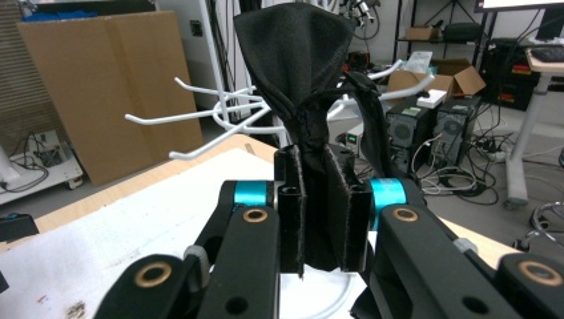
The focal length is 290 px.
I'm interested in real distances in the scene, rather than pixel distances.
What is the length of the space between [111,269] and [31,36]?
159.0cm

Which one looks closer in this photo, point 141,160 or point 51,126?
point 141,160

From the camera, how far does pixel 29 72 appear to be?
80.24 inches

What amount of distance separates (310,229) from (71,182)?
2.129m

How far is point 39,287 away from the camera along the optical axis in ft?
1.104

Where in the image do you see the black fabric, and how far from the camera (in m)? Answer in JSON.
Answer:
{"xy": [297, 60], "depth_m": 0.101}

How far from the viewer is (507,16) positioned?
234.2cm

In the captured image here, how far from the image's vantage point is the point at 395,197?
8.2cm

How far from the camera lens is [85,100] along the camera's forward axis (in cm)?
160.7

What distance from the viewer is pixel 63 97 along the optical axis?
1.536 meters

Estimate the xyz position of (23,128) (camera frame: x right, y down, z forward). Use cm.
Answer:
(-184.2, -22.0, 204.6)

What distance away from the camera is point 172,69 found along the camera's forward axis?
1.877 m

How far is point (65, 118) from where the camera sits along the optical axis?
158.3 centimetres

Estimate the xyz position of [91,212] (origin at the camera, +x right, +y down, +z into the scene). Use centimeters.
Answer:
(-31.8, 8.8, 47.9)

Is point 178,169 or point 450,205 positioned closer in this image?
point 178,169

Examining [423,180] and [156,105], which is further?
[156,105]

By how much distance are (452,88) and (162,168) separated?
7.629 feet

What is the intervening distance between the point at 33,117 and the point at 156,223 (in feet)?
7.720
